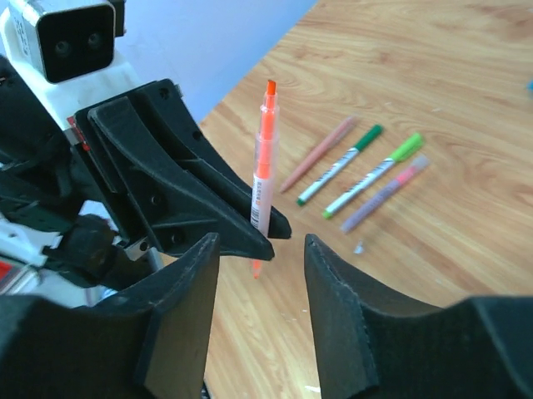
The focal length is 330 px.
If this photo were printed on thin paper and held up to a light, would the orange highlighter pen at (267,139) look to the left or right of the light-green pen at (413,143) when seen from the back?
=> Right.
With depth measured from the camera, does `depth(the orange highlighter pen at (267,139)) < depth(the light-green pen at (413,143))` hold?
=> Yes.
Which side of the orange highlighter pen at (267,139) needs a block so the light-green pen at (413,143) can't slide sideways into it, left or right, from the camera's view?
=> Right.
